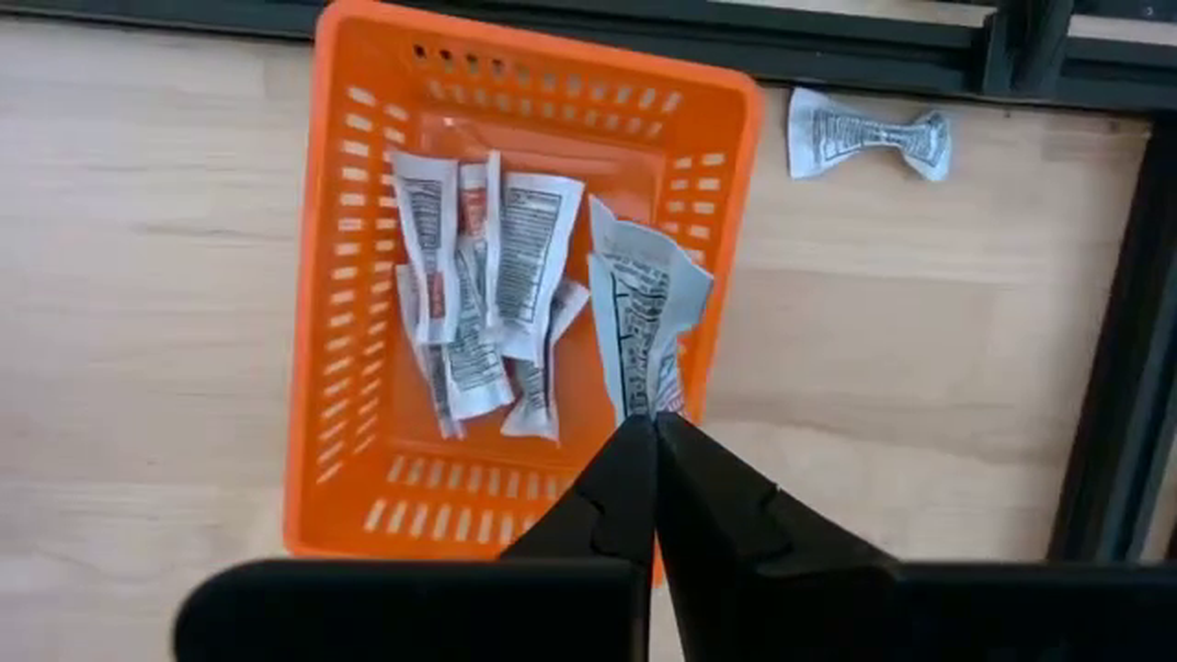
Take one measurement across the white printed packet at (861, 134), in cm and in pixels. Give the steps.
Actual size ≈ 5.5 cm
Edges: (787, 132), (949, 137)
Size in the image = √((949 - 787)² + (137 - 132)²) = 162 px
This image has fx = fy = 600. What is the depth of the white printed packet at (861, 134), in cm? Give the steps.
Depth = focal length · actual size / size in the image = 600 · 5.5 / 162 = 20.4 cm
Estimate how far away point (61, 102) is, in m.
0.19
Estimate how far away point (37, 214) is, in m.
0.19
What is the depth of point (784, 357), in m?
0.22
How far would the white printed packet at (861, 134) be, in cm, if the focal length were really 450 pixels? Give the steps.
Depth = focal length · actual size / size in the image = 450 · 5.5 / 162 = 15.3 cm
